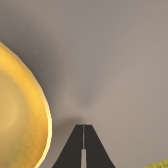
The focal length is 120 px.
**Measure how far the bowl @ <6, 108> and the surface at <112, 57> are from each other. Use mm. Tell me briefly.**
Approximately 130mm.

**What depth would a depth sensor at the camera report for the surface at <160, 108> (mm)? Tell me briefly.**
Approximately 136mm.

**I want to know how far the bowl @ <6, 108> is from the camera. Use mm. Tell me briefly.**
131mm.

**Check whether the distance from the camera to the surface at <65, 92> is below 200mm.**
Yes.

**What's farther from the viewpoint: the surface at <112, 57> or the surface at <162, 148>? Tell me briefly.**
The surface at <162, 148>.

